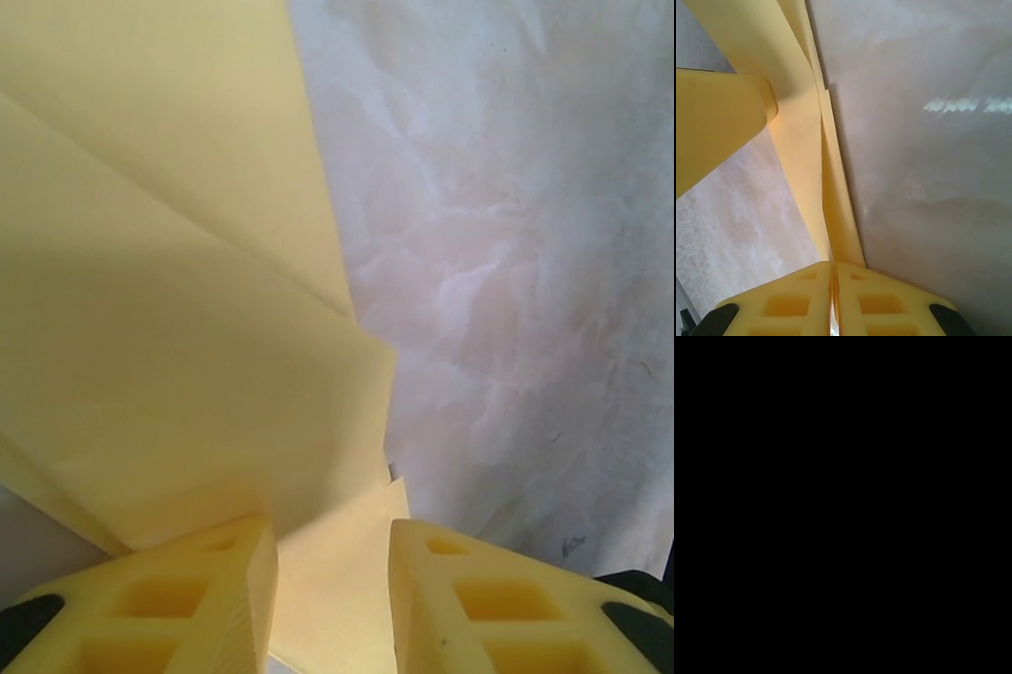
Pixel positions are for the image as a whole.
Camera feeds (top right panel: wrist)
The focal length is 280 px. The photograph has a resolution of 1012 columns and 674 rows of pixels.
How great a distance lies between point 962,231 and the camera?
0.061m

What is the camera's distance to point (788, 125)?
9.9cm

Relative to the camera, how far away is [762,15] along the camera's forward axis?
0.304ft

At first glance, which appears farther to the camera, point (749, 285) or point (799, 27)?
point (749, 285)

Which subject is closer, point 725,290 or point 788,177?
point 788,177

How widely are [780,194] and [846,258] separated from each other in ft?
0.140

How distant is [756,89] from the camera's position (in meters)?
0.084

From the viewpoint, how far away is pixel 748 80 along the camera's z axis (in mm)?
83

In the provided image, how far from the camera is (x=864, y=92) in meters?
0.073

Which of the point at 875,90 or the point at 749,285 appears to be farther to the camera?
the point at 749,285

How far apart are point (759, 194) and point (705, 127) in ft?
0.239

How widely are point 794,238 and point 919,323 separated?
0.070 m

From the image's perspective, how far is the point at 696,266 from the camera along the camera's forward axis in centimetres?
28.6

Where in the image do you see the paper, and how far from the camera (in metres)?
(806, 175), 0.098 metres

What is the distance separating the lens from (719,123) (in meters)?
0.067

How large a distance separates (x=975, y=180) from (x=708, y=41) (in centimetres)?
14.3

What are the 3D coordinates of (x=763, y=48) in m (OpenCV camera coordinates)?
(-0.029, -0.043, 0.097)

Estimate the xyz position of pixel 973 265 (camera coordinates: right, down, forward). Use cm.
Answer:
(2.9, 2.2, 6.1)
